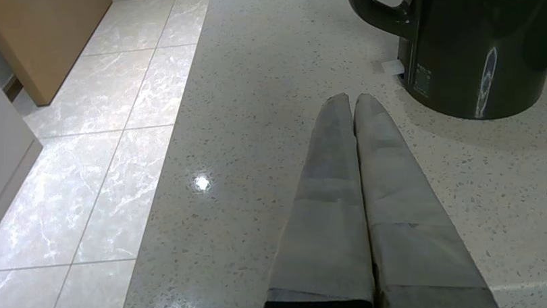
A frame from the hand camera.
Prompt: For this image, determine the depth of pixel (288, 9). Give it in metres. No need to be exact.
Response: 0.58 metres

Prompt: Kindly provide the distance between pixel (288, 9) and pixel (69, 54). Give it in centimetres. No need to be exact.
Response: 195 centimetres

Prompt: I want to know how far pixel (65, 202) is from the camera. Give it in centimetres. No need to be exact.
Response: 156 centimetres

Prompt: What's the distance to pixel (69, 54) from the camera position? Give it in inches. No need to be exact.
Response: 88 inches

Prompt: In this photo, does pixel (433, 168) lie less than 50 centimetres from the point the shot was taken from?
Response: yes

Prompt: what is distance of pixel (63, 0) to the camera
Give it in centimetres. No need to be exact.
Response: 223 centimetres

